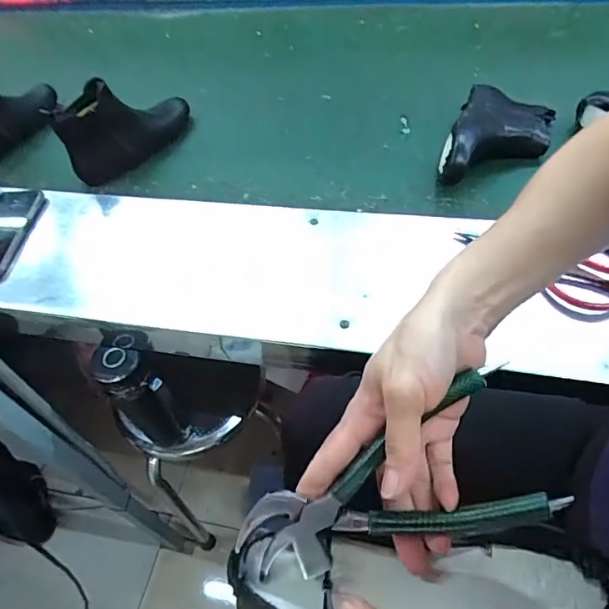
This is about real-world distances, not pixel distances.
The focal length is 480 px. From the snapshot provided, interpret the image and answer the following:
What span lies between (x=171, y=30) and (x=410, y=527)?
1.249 meters

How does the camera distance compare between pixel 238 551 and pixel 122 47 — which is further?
pixel 122 47

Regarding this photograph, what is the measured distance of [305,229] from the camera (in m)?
0.697

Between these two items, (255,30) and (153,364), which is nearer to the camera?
(153,364)

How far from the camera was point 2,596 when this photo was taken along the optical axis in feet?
3.600

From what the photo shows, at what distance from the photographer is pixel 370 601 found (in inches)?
11.28

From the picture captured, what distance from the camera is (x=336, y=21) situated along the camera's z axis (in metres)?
1.111

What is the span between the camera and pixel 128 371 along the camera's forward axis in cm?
63.1

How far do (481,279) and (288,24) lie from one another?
3.386ft

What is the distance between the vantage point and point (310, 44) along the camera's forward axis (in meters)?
1.062

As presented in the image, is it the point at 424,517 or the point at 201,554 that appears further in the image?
the point at 201,554

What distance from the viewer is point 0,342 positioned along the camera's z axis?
1.136m

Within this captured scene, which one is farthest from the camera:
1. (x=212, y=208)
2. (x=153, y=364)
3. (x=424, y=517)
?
(x=212, y=208)

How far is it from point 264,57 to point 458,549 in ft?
3.294

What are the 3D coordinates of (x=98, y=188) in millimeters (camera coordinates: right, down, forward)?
(-348, -197, 807)

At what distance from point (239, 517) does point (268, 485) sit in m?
0.297

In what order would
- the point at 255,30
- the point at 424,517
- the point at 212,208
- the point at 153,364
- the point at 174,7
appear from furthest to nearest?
the point at 174,7 → the point at 255,30 → the point at 212,208 → the point at 153,364 → the point at 424,517

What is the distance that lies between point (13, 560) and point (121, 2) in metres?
1.441

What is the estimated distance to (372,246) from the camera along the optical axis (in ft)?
2.263

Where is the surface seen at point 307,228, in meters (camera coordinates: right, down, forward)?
(0.004, -0.111, 0.694)

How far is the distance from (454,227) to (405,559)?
0.470 metres

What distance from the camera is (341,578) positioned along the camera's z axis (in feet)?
0.963

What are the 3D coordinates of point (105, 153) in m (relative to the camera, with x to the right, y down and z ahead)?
(-0.324, -0.245, 0.778)
